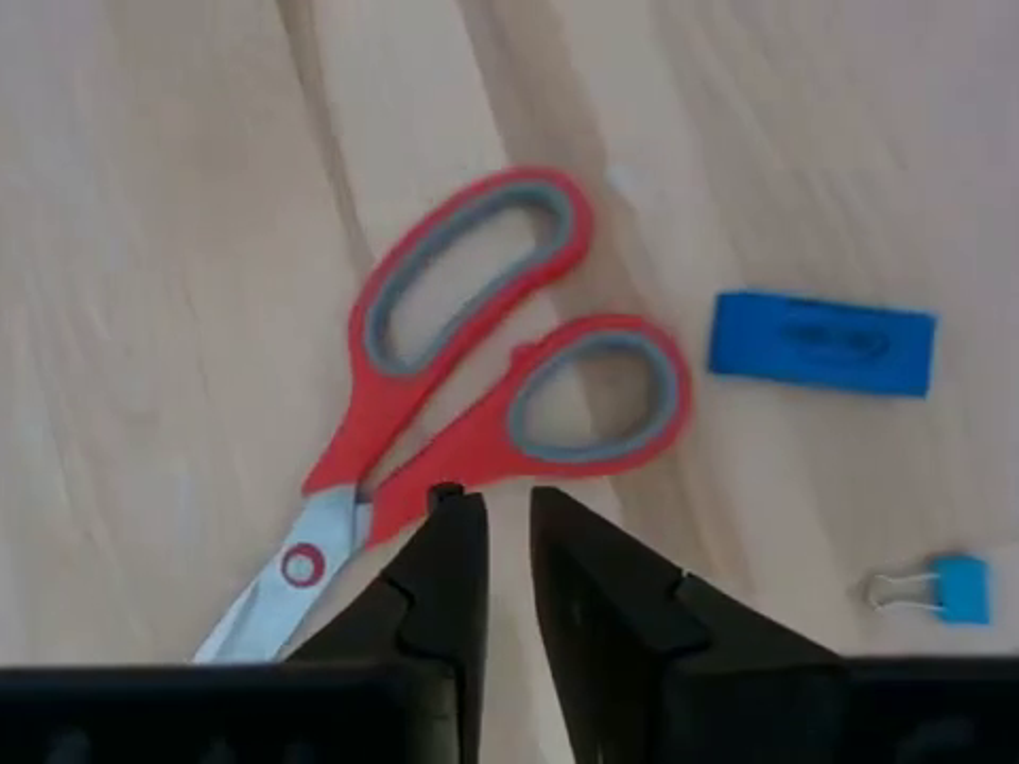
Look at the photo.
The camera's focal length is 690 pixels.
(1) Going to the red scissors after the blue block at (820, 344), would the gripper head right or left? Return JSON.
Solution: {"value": "left"}
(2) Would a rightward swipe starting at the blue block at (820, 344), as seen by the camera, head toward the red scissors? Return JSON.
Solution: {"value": "no"}
